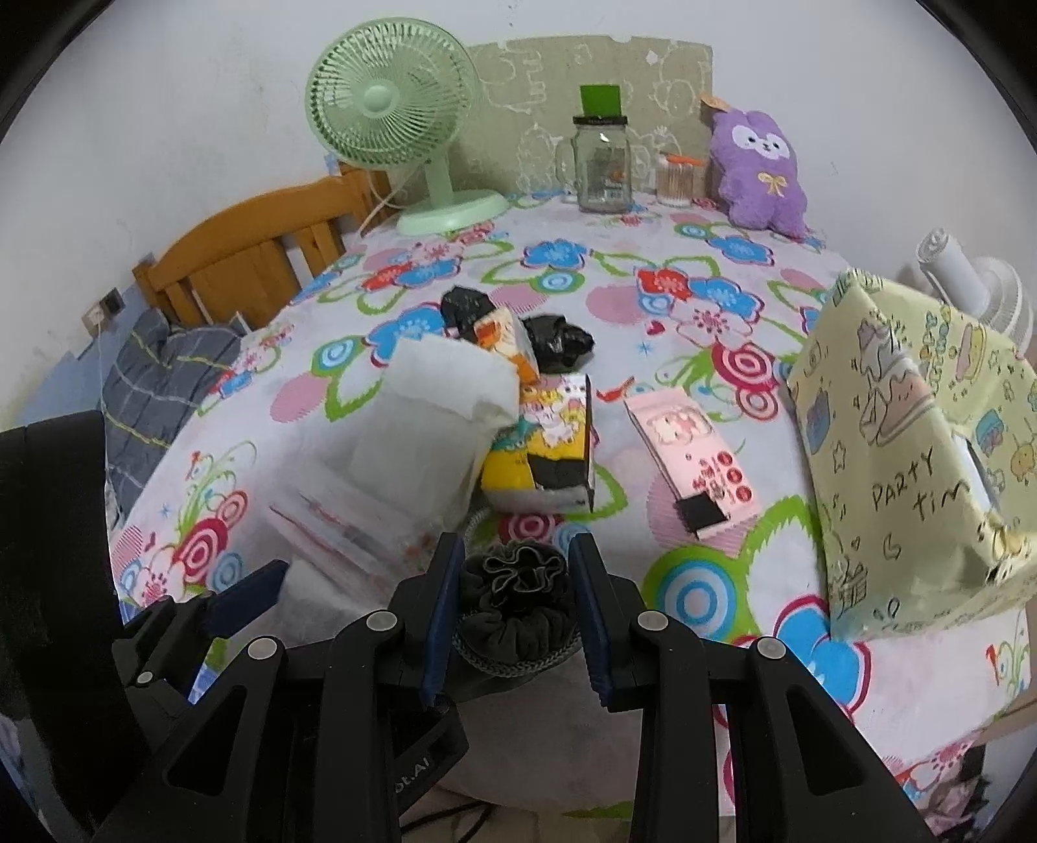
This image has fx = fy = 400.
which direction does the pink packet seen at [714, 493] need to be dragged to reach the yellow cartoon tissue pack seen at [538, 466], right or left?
left
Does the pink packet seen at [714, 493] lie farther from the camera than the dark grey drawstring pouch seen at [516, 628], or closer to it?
farther
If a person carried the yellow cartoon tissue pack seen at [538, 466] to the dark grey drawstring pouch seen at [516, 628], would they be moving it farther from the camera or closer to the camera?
closer
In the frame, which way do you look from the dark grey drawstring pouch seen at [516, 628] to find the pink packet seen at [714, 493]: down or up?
up
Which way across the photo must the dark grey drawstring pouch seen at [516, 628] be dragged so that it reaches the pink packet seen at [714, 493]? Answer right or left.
right
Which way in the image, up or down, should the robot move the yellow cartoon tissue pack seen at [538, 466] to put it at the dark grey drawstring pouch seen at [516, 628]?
down
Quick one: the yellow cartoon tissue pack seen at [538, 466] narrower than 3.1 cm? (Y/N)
N
